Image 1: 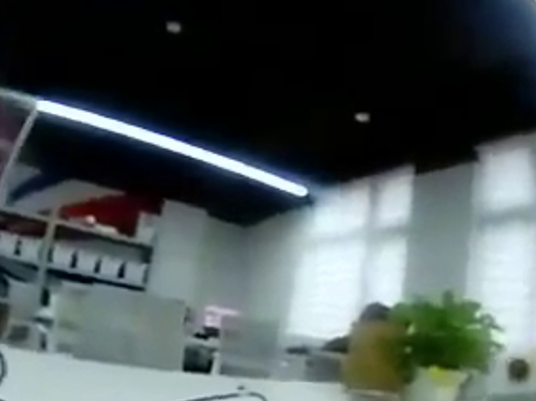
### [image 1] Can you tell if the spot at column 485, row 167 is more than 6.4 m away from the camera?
No.

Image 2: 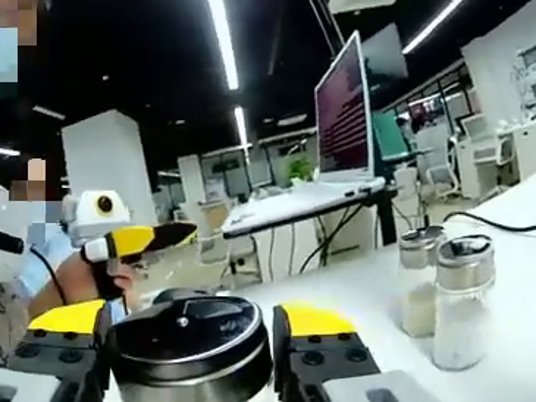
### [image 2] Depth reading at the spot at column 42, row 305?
~0.31 m.

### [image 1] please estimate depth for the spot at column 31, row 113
~0.37 m.

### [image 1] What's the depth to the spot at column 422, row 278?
~3.18 m.

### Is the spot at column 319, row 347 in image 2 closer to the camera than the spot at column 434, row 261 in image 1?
Yes.

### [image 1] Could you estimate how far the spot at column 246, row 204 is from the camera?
~5.67 m.

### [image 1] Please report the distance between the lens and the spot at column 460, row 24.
~2.19 m.

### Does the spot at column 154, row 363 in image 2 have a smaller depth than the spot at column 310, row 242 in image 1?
Yes.

